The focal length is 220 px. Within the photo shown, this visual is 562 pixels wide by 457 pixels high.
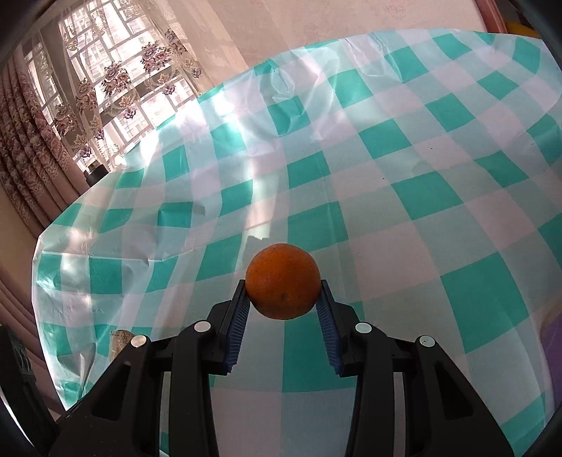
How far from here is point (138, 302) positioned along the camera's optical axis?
252mm

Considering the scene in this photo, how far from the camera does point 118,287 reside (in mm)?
256

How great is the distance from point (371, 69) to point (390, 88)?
42 millimetres

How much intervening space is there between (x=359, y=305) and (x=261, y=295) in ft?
0.231

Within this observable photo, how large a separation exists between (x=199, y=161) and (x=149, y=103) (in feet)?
3.094

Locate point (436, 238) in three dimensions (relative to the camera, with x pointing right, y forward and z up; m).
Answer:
(0.115, 0.132, -0.004)

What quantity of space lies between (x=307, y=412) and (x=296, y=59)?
0.403 m

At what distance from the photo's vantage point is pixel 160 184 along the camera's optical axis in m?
0.353

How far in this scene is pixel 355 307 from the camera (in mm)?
130

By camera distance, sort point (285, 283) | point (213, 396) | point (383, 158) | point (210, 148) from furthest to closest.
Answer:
point (210, 148), point (383, 158), point (213, 396), point (285, 283)

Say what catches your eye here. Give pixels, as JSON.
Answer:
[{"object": "wrapped pear", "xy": [119, 343]}]

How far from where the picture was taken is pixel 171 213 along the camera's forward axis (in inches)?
12.29

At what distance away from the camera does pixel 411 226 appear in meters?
0.149

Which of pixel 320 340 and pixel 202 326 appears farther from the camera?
pixel 320 340

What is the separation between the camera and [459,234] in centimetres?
12.2

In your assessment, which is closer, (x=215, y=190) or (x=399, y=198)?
(x=399, y=198)

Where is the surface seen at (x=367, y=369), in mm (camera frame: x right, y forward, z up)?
(26, 52, -41)

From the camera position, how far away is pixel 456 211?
0.135m
